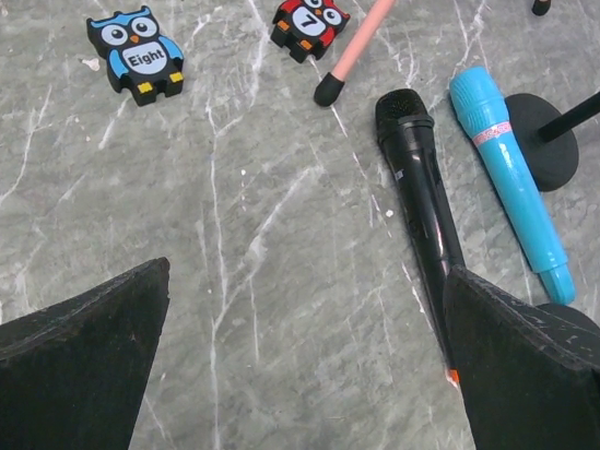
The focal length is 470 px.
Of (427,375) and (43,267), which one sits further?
(427,375)

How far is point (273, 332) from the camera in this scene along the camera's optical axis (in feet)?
1.110

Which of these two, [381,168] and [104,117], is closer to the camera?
[104,117]

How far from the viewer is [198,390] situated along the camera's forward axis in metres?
0.311

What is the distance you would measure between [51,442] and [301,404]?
25.9 cm

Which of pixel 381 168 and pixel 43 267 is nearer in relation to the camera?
pixel 43 267

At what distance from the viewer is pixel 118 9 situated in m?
0.376

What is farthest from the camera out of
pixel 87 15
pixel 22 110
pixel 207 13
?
pixel 207 13

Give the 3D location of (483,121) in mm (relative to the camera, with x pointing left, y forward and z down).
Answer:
(-172, 430, -96)

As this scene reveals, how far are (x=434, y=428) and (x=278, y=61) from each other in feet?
1.072

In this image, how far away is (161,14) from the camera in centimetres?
38.8

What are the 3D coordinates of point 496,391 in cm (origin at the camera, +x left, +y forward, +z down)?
(-4.3, 10.2, 3.7)

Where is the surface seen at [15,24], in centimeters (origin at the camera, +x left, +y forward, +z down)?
(20.4, 34.5, -14.4)

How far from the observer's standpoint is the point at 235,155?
1.215 ft

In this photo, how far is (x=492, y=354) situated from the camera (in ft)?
0.343

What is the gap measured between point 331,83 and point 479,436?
328mm

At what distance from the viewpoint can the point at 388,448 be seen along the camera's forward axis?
340mm

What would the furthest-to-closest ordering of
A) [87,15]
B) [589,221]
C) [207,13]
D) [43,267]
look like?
[589,221] → [207,13] → [87,15] → [43,267]

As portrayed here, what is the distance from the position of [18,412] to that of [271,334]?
0.865 ft

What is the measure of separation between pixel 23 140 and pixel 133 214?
87 mm

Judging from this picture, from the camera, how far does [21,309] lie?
293mm

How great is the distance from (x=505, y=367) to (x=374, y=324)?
0.273 meters

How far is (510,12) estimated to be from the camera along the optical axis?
0.547 m
